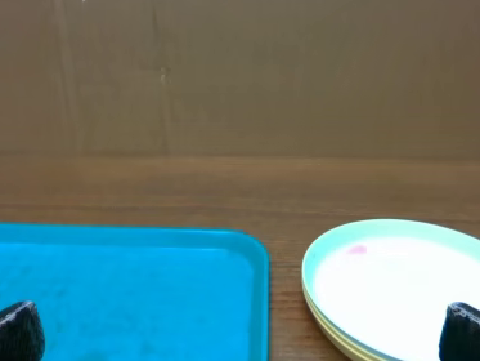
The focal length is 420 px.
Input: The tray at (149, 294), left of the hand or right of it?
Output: Left, as far as I can tell.
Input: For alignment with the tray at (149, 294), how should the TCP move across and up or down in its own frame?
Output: It's 8.0 centimetres left and 17.7 centimetres down.
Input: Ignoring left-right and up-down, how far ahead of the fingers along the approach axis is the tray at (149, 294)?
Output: 21.4 centimetres.
